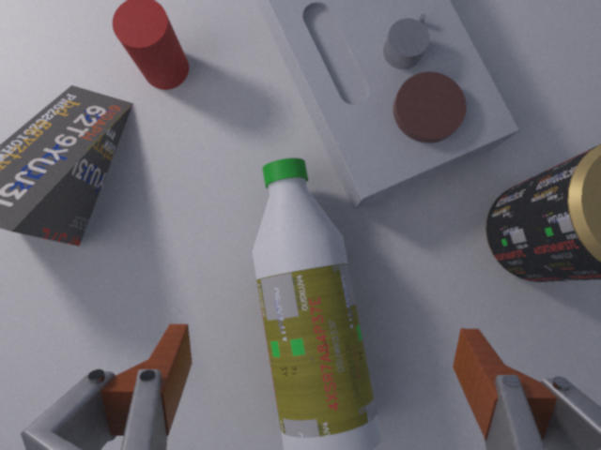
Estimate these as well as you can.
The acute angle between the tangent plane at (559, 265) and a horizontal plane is 90 deg.
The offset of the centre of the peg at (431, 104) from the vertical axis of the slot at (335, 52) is 3.0 in.
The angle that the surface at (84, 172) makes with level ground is 90 deg.
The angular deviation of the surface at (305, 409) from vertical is 65 deg.
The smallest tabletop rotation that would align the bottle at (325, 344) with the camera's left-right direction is 80 deg.
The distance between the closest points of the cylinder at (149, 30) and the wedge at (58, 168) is 0.8 in.
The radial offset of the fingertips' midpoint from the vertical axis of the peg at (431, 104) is 6.5 in.
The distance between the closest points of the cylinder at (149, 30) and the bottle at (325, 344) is 4.0 in.
